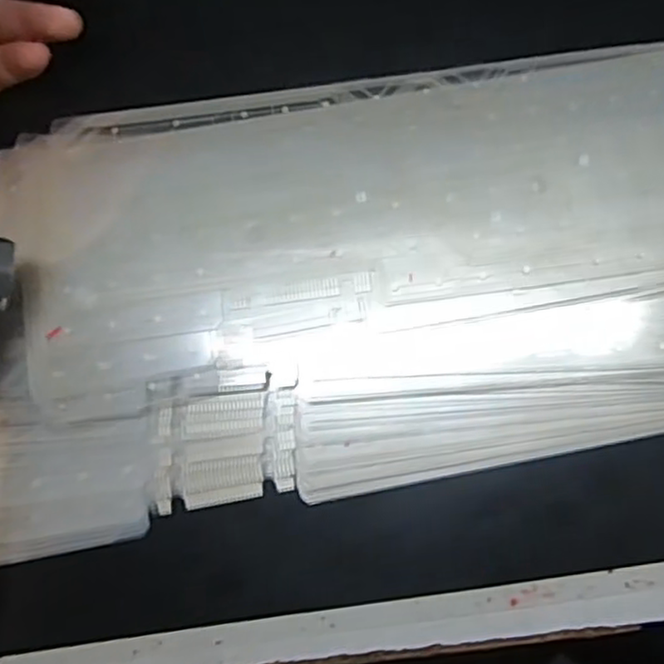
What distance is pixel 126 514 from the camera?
299mm

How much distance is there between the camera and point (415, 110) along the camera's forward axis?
0.301 metres

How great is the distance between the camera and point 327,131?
0.309 m

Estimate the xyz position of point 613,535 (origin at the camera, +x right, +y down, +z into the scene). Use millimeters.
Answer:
(118, 86, 261)

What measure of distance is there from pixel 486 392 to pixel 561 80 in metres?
0.148

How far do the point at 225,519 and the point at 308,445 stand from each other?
0.158 feet

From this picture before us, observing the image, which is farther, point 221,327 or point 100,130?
point 100,130

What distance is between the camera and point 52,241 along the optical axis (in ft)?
1.044

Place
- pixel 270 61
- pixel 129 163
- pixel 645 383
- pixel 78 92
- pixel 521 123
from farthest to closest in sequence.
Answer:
pixel 270 61, pixel 78 92, pixel 129 163, pixel 521 123, pixel 645 383

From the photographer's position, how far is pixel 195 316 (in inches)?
11.68

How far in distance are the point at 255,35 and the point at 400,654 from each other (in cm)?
40.2

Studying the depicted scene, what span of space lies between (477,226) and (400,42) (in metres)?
0.277

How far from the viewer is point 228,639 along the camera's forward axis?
11.27 inches

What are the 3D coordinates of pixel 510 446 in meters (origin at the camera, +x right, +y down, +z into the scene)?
(0.076, 0.048, 0.270)

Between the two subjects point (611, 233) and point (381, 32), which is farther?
point (381, 32)

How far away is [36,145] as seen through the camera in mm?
338

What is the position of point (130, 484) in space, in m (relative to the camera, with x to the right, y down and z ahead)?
(-0.081, 0.064, 0.299)

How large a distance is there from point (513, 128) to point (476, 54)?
24.2 cm

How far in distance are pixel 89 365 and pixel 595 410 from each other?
0.694 ft

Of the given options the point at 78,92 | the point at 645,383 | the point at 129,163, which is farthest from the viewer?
the point at 78,92

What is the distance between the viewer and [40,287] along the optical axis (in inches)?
12.26

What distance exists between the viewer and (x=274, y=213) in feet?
0.994

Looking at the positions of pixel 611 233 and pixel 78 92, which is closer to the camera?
pixel 611 233
